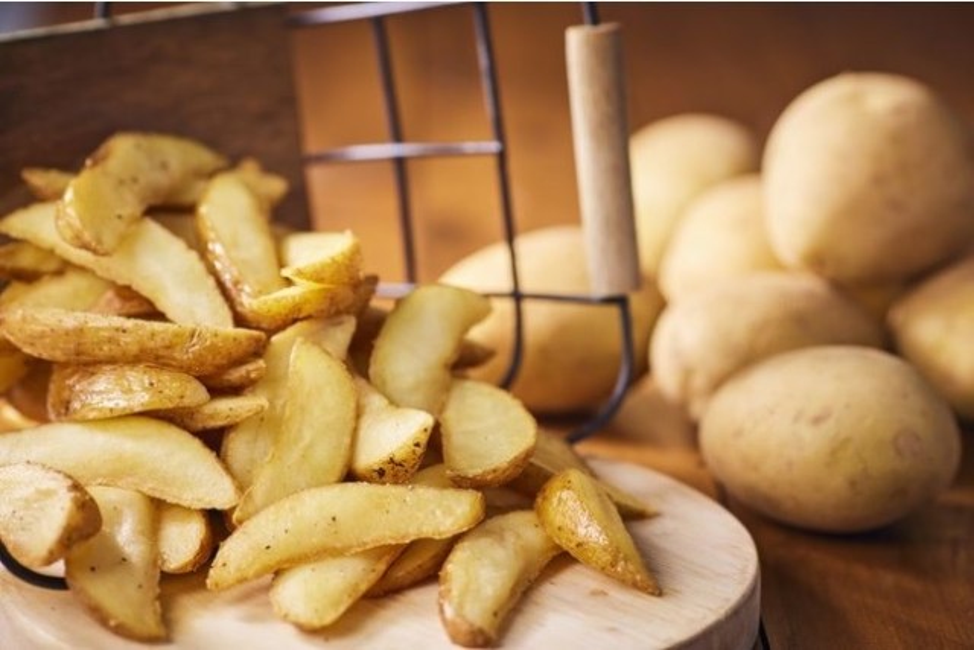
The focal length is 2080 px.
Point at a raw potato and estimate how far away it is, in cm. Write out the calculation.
Pixel: (831, 437)
Endpoints: (700, 431), (959, 443)
Apparent size = sqrt((959 - 700)**2 + (443 - 431)**2) = 259 px
Actual size ~ 8.3 cm
Depth = focal length * actual size / apparent size = 2080 * 8.3 / 259 = 66.7 cm
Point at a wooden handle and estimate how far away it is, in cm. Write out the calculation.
Pixel: (601, 157)
Endpoints: (589, 26), (614, 291)
Apparent size = sqrt((614 - 589)**2 + (291 - 26)**2) = 266 px
Actual size ~ 9.0 cm
Depth = focal length * actual size / apparent size = 2080 * 9.0 / 266 = 70.4 cm
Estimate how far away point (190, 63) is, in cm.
74.8
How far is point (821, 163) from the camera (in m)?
0.759
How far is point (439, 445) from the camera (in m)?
0.627
